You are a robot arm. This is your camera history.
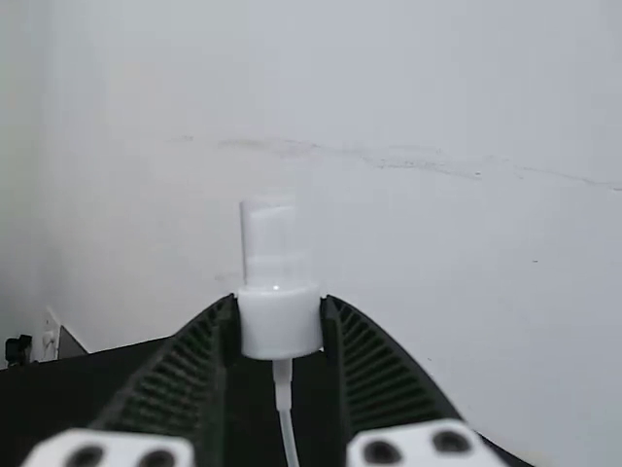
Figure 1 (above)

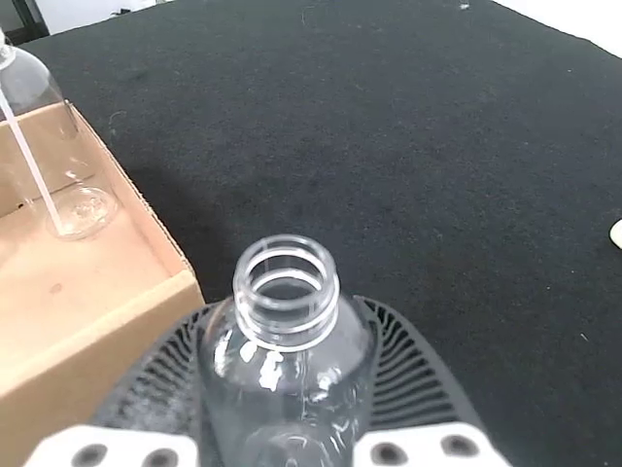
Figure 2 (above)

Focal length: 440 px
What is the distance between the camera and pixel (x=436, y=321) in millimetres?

240 millimetres.

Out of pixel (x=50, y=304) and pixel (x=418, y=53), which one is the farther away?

Pixel (x=418, y=53).

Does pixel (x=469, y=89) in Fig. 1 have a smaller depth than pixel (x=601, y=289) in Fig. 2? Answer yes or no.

No.

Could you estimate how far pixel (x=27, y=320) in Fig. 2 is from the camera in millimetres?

243 millimetres.

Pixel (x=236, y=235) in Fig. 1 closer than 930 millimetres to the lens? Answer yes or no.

Yes.

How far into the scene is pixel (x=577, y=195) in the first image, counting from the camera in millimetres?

350 millimetres.

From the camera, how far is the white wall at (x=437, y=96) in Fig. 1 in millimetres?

421 millimetres.

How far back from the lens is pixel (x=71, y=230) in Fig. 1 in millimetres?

1073 millimetres.

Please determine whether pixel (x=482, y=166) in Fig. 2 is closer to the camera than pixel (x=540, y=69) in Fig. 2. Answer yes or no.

Yes.

